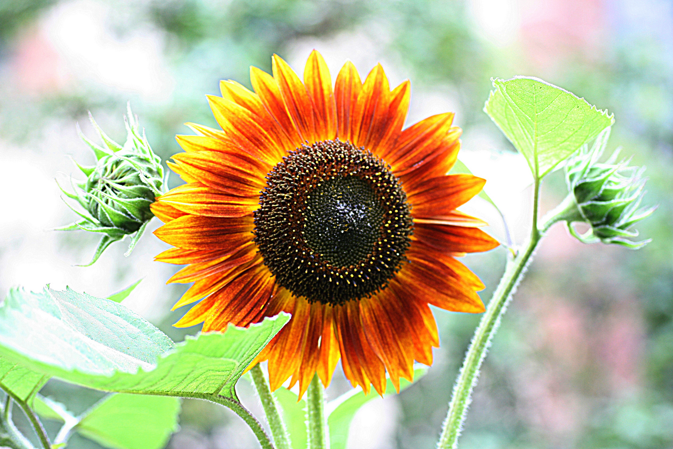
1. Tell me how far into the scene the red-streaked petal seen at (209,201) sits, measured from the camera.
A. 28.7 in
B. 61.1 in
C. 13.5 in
C.
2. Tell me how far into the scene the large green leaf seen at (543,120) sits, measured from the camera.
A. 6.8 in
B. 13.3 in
B.
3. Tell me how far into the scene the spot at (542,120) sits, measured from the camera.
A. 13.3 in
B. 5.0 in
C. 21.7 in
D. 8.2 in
A.
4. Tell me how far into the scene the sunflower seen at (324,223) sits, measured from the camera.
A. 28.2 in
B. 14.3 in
B.
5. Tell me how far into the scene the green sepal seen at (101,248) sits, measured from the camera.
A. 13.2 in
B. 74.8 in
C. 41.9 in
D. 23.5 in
A.
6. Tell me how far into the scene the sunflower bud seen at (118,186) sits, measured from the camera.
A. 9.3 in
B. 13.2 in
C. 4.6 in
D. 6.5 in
B.
